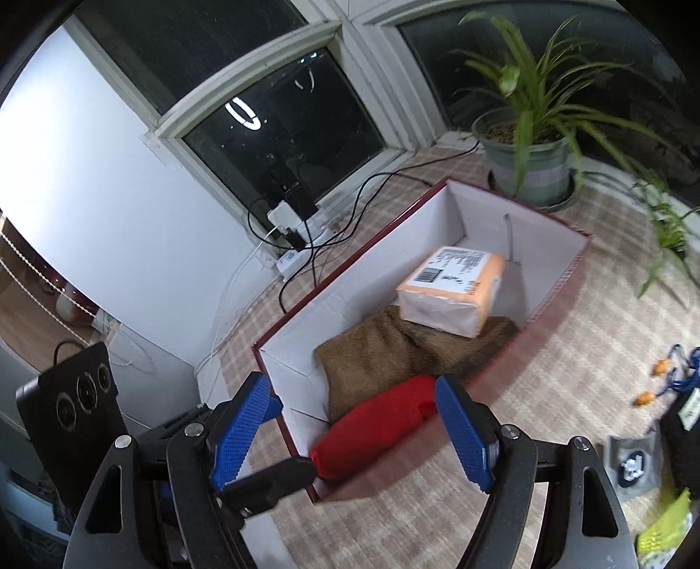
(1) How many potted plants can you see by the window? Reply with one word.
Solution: One
(2) Where along the depth axis is the maroon box located at (350, 262), counting from the camera?
Solution: 28.8 cm.
(3) Say the depth of the red pouch located at (376, 420).
Solution: 19.3 cm.
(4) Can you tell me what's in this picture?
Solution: Your gripper is in front of an open box holding a wrapped package, a brown cloth and a red item, on a checked cloth near a dark window with a potted plant.
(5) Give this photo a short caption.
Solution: Open box by a window
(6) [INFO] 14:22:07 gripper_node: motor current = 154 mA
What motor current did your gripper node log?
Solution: The logged motor current was 154 mA.
(7) Is the surface at (141, 345) out past 100 cm from the camera?
Solution: No.
